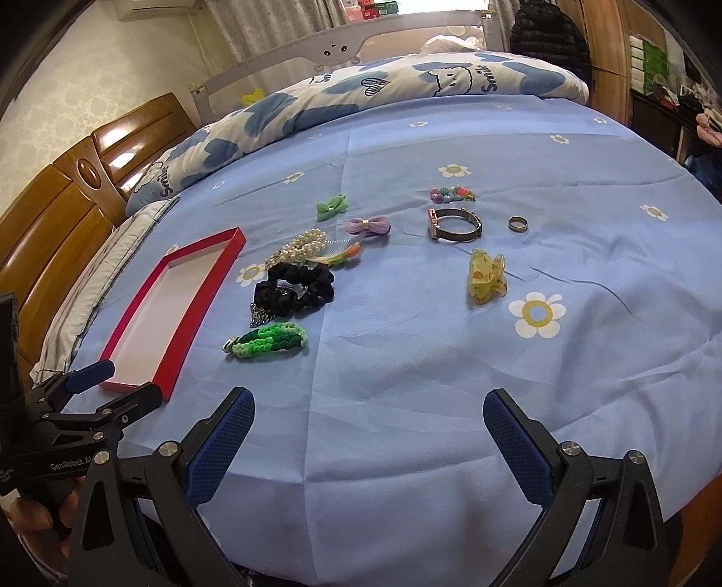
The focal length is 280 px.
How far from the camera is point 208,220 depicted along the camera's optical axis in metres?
0.529

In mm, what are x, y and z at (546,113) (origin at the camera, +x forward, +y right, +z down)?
(528, 522, -573)

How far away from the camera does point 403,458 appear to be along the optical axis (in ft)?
0.493

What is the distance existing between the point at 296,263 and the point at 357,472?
0.240 m

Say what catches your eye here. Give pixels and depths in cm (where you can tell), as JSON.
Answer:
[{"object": "black scrunchie", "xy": [293, 289]}, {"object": "watch", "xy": [454, 225], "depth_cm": 29.5}, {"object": "wooden headboard", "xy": [68, 190]}, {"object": "green bow", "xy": [332, 207], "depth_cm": 37.0}, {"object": "green braided bracelet", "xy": [269, 340]}, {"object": "purple bow", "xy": [368, 226], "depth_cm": 29.3}]

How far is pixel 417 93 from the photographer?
693 millimetres

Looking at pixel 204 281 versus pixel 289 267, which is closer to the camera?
pixel 289 267

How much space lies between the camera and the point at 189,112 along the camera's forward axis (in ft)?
3.983

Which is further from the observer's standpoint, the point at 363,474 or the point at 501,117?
the point at 501,117

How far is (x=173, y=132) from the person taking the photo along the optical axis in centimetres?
111.2

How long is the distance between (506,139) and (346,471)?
1.971ft

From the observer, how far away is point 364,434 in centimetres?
16.7

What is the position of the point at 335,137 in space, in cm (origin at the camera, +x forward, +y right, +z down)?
(64.5, -8.6, -46.4)

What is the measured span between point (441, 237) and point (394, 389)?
17.4 cm

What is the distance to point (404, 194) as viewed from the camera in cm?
36.4

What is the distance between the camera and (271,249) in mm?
364

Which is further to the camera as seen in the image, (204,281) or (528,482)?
(204,281)

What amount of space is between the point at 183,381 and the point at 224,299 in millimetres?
118
